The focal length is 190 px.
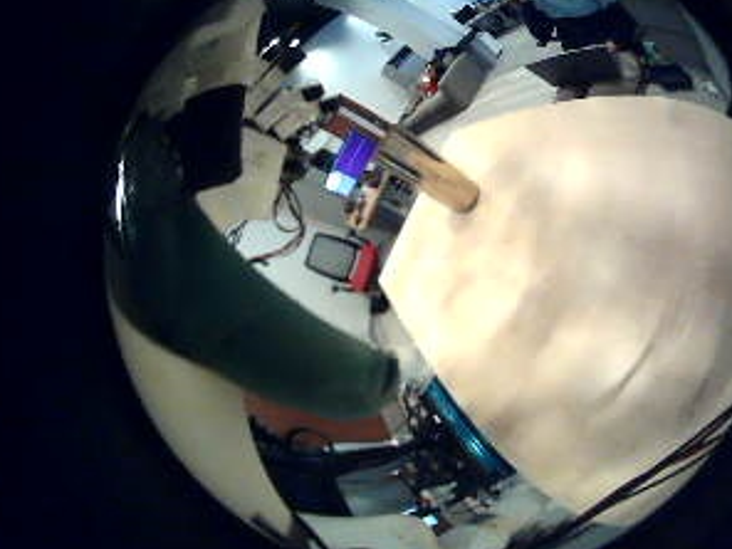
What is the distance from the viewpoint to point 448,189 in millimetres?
376

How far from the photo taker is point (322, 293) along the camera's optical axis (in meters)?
2.288

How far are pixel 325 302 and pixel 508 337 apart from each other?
2.138 m

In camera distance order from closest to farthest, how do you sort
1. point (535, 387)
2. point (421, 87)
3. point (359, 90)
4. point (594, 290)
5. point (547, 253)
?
point (594, 290) < point (535, 387) < point (547, 253) < point (421, 87) < point (359, 90)

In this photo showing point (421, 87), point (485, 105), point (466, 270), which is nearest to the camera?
point (466, 270)

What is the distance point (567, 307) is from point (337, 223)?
249.1 cm

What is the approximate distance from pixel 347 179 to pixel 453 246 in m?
1.848

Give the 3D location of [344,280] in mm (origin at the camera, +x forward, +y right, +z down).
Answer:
(2131, -232, 69)

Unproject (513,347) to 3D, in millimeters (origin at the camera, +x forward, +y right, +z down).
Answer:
(239, 232, 137)

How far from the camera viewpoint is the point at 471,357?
31.8 centimetres

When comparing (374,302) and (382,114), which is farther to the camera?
(382,114)

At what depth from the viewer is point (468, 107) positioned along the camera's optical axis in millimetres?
1649

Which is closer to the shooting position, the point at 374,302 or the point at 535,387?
the point at 535,387

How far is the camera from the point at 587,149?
0.118 meters

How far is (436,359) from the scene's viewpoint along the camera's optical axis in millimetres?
408

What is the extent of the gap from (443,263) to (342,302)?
1.997m

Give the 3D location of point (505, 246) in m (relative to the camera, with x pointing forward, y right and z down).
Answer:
(0.292, 0.271, -0.050)

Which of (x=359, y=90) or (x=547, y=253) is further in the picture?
(x=359, y=90)

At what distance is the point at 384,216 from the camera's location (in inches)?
96.77

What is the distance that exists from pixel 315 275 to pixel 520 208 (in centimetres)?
222.8

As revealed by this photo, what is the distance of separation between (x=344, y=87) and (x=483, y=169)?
13.722 feet

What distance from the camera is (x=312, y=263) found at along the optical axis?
2.049 metres

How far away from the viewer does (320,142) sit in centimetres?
314.5
